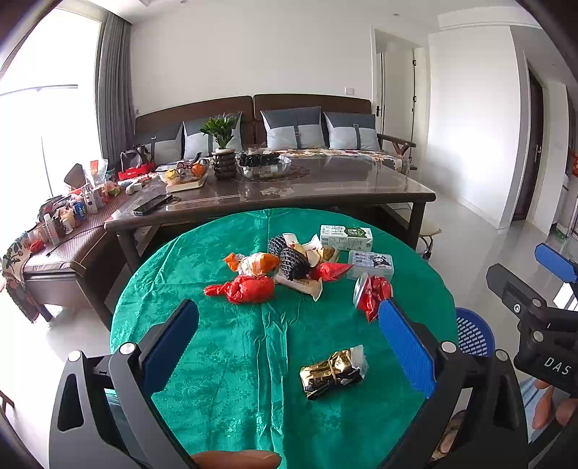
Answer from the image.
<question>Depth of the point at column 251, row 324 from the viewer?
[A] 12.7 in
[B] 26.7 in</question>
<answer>[A]</answer>
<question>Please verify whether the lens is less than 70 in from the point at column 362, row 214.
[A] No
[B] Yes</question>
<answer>[B]</answer>
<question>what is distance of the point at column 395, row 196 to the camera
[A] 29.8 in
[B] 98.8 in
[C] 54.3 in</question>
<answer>[A]</answer>
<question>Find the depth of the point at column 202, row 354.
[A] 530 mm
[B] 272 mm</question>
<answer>[B]</answer>
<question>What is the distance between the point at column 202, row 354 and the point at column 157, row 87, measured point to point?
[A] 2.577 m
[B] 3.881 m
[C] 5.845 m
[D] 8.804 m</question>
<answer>[A]</answer>
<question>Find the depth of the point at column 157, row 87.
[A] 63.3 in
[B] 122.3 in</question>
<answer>[A]</answer>
